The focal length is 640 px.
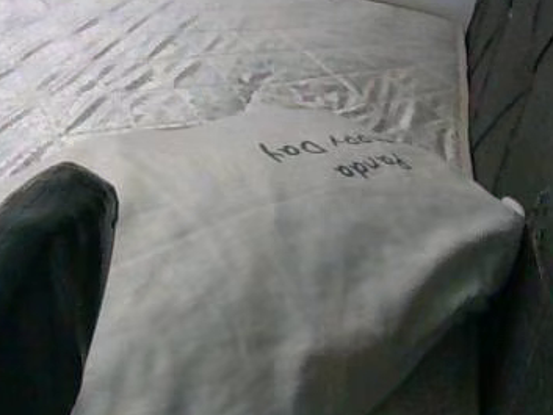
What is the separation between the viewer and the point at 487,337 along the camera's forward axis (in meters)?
0.564

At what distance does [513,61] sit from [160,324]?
23.25 inches

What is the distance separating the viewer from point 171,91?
896 mm

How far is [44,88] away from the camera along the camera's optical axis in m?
0.845

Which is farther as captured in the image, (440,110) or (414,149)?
(440,110)

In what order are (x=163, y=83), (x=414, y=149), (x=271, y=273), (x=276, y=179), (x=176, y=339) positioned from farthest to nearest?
(x=163, y=83)
(x=414, y=149)
(x=276, y=179)
(x=271, y=273)
(x=176, y=339)

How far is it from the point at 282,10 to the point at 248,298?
0.937 metres

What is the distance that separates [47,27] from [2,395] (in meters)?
1.026

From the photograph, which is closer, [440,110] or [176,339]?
[176,339]

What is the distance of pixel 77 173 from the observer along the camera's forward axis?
9.3cm

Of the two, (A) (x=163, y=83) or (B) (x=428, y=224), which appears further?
(A) (x=163, y=83)

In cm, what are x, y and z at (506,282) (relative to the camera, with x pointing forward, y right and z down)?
(55.3, 19.6, 6.4)

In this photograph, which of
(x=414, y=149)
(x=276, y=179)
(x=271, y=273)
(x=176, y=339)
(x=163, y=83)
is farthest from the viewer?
(x=163, y=83)

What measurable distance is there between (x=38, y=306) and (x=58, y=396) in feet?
0.051

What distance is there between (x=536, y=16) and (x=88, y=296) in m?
0.735

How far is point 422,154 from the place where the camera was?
1.933 ft

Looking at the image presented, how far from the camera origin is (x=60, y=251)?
76mm

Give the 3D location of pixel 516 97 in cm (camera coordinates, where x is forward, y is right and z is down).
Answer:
(71.2, 26.7, -12.2)

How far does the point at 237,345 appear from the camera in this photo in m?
0.373

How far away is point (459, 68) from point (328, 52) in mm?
236

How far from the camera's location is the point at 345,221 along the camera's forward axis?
0.460 metres

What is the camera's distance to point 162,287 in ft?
1.229

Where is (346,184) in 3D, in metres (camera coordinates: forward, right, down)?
(0.493, 0.054, -0.018)
